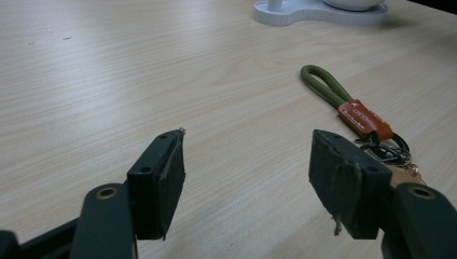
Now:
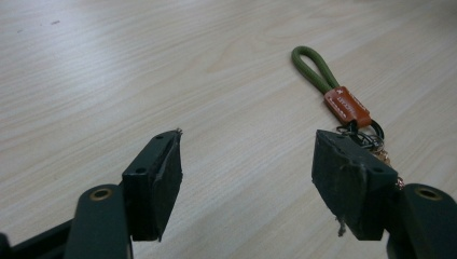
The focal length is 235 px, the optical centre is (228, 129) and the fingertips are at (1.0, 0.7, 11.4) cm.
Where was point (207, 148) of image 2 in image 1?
[212, 155]
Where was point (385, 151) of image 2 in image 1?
[414, 165]
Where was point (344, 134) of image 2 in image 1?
[364, 146]
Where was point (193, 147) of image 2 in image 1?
[197, 153]
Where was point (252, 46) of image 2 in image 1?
[260, 65]
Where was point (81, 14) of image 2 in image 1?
[92, 33]
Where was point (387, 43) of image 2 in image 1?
[396, 68]
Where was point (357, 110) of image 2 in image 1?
[375, 122]
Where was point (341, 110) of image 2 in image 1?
[358, 122]
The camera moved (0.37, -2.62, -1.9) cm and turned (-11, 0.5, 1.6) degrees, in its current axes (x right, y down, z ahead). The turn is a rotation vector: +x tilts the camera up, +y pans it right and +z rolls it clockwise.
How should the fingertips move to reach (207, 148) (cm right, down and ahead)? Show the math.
Same point in image 1: (212, 155)
Lens distortion: small
Corrected for the turn = (212, 155) rotated by (11, -0.5, -1.6) degrees = (210, 110)
Shift in y = 110 − 148 = -38 px
Pixels from centre = 110 − 129 = -19 px
Depth = (focal length × move down − pixels from centre × move ahead) / shift = (235 × (-2.62) − (-19) × (-1.9)) / (-38) = (-615.7 − 36.1) / (-38) = -651.8 / (-38) = 17.2 cm
Right of the camera = (x − centre x) × depth / focal length = (207 − 228) × 17.2 / 235 = -1.5 cm
Down from the camera = (y − centre y) × depth / focal length = (148 − 129) × 17.2 / 235 = 1.4 cm
From the fingertips = (right, down, depth) − fingertips = (-1.5, 1.4, 17.2) − (1.0, 0.7, 11.4) = (-2.5, 0.7, 5.8) cm
Between the fingers? no
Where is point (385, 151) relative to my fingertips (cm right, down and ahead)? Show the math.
Same point in image 1: (414, 165)
Lens distortion: small
Corrected for the turn = (414, 165) rotated by (11, -0.5, -1.6) degrees = (409, 114)
Shift in y = 114 − 151 = -37 px
Pixels from centre = 114 − 129 = -15 px
Depth = (focal length × move down − pixels from centre × move ahead) / shift = (235 × (-2.62) − (-15) × (-1.9)) / (-37) = (-615.7 − 28.5) / (-37) = -644.2 / (-37) = 17.4 cm
Right of the camera = (x − centre x) × depth / focal length = (385 − 228) × 17.4 / 235 = 11.6 cm
Down from the camera = (y − centre y) × depth / focal length = (151 − 129) × 17.4 / 235 = 1.6 cm
From the fingertips = (right, down, depth) − fingertips = (11.6, 1.6, 17.4) − (1.0, 0.7, 11.4) = (10.6, 0.9, 6.0) cm
Between the fingers? no
